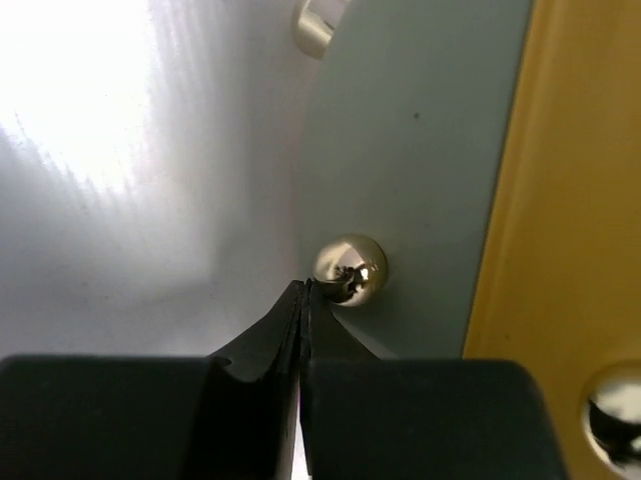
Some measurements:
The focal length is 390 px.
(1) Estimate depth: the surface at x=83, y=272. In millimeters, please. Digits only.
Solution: 125
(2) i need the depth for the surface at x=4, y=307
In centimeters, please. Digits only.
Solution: 11.3
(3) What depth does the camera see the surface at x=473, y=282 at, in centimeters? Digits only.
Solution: 9.4
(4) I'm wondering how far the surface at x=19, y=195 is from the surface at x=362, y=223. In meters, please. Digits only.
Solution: 0.097
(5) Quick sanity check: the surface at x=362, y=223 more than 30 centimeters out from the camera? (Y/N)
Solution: N
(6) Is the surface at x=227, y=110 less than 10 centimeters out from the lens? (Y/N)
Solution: N
